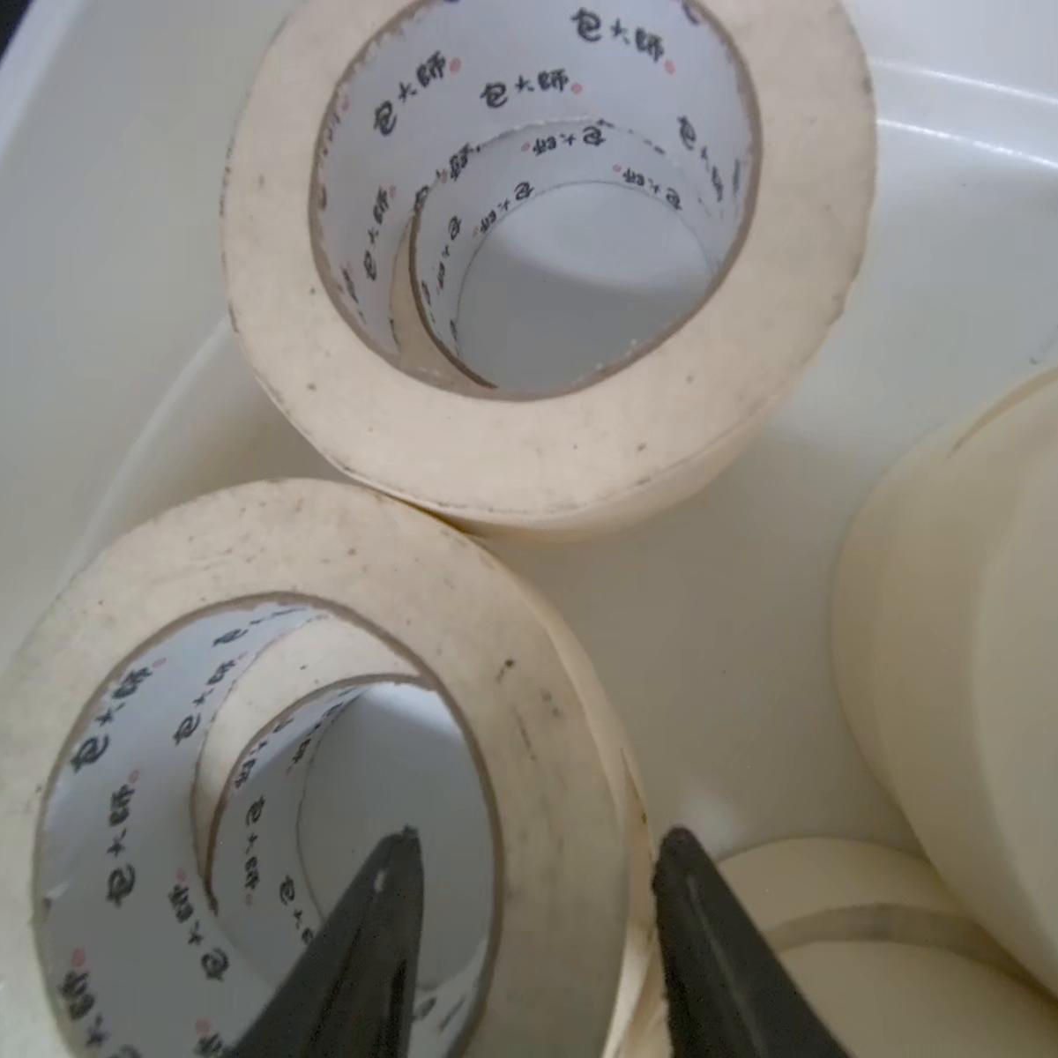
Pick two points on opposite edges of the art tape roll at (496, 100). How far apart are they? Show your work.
Real size ≈ 10.8 cm
Edges: (226, 269), (857, 269)
Size in pixels = 857 - 226 = 631 px
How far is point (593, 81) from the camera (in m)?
0.131
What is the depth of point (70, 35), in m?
0.104
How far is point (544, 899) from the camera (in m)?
0.088
